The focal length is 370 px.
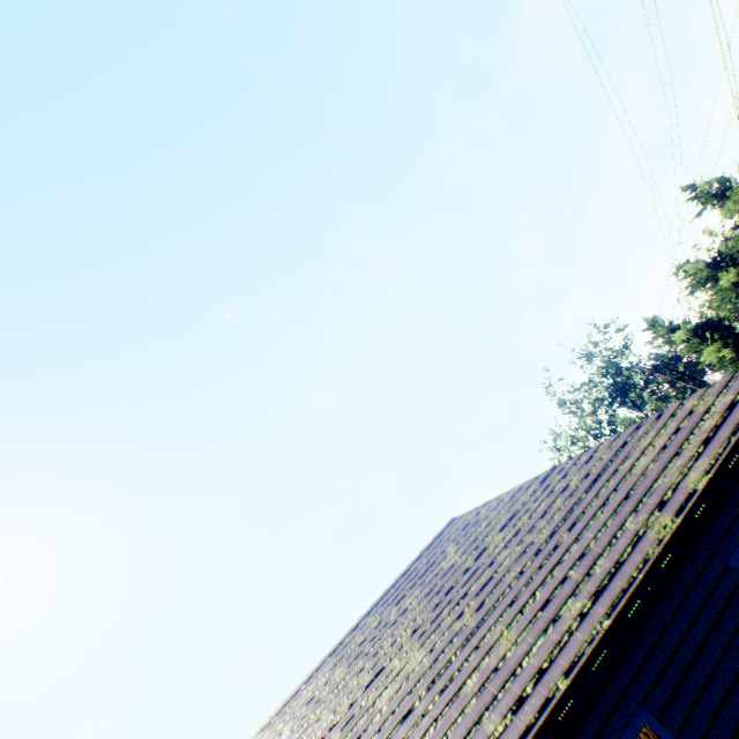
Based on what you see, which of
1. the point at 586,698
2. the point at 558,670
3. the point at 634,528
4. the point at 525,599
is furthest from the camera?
the point at 525,599

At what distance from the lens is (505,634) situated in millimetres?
5742

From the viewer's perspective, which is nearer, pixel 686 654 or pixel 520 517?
pixel 686 654

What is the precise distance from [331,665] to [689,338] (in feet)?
108

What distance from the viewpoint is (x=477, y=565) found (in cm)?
802

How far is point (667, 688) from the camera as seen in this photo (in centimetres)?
425

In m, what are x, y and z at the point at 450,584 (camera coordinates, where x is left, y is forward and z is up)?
(-1.80, 8.18, -4.77)

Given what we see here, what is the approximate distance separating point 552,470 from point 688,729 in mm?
5309

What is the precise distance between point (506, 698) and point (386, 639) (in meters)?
4.22

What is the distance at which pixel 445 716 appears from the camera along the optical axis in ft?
17.4

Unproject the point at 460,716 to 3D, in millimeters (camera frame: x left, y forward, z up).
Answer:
(-1254, 5113, -4802)

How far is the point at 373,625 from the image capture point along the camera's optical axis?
30.8 ft

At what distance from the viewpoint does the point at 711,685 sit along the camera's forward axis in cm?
416

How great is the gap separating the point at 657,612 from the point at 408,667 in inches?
174

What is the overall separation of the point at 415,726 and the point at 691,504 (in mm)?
5185

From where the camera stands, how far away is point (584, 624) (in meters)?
4.84

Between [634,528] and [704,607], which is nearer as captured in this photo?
[704,607]

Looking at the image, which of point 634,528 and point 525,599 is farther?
point 525,599

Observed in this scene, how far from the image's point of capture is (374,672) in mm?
7590

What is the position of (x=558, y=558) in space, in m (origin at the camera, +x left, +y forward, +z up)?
(-3.20, 6.27, -3.20)

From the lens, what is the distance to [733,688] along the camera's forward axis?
13.4 feet

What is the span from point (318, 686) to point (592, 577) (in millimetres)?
7370

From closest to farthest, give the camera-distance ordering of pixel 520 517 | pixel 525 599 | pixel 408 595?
1. pixel 525 599
2. pixel 520 517
3. pixel 408 595
